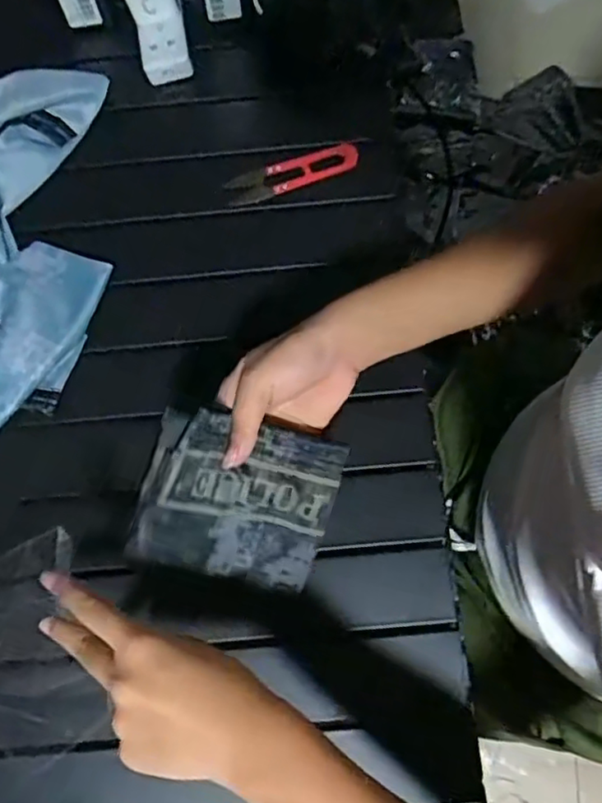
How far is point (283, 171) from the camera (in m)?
0.517
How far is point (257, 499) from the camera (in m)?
0.382
